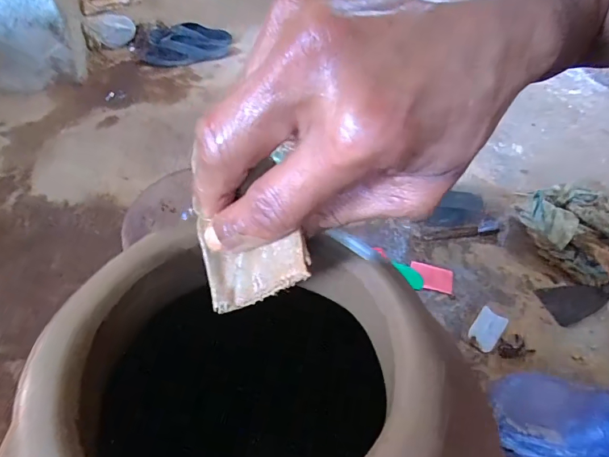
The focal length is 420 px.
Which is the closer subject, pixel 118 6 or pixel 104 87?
pixel 104 87

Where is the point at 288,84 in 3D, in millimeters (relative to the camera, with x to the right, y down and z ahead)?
(-5, -43, 124)

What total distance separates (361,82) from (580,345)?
0.66m

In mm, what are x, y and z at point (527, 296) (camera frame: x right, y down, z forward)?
(359, 108, 669)

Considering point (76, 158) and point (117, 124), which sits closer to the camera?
point (76, 158)

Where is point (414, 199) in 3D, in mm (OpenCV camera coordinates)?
(41, -11, 153)

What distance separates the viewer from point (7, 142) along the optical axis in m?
0.89

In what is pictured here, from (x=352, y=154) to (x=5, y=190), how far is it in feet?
2.90

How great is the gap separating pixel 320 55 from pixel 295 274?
80mm

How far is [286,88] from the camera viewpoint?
0.12m

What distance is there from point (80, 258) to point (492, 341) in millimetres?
648

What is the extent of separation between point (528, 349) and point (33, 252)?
77.8cm

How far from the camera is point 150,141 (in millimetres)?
933

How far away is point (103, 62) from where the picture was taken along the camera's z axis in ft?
4.01

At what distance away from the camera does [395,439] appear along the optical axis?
133mm

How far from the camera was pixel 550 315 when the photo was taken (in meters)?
0.65

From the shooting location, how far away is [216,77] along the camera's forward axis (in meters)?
1.16

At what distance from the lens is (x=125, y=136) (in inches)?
37.36

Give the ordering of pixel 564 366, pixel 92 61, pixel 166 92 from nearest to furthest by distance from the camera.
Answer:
pixel 564 366
pixel 166 92
pixel 92 61

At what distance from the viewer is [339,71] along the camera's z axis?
0.378 ft

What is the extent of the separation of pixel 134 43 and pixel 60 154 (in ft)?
1.91

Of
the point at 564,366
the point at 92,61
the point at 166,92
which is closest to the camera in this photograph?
the point at 564,366

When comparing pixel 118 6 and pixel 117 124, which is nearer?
pixel 117 124
